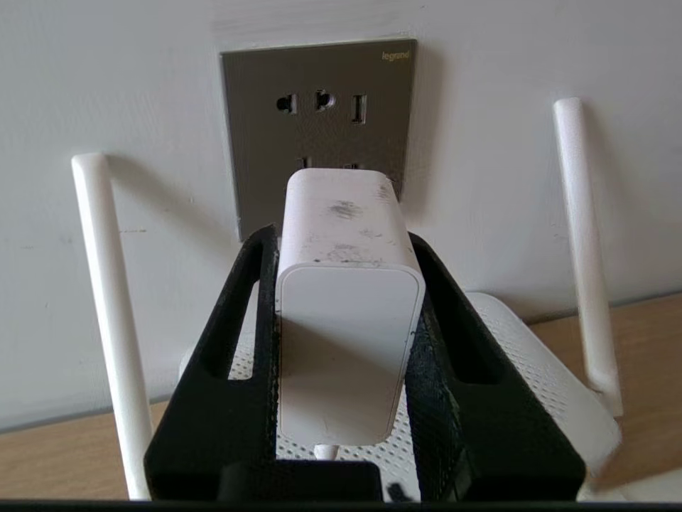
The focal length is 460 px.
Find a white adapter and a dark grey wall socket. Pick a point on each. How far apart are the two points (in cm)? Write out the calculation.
White adapter: at (348, 298), depth ≈ 9.4 cm
Dark grey wall socket: at (315, 99), depth ≈ 20.4 cm
Offset across the image ≈ 8.0 cm
Depth offset = 20.4 − 9.4 = 11.0 cm
Distance = √(offset across the image² + depth offset²) = √(8.0² + 11.0²) = 13.6 cm
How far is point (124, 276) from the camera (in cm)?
20.2
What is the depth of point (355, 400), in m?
0.110
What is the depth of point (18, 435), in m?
0.259
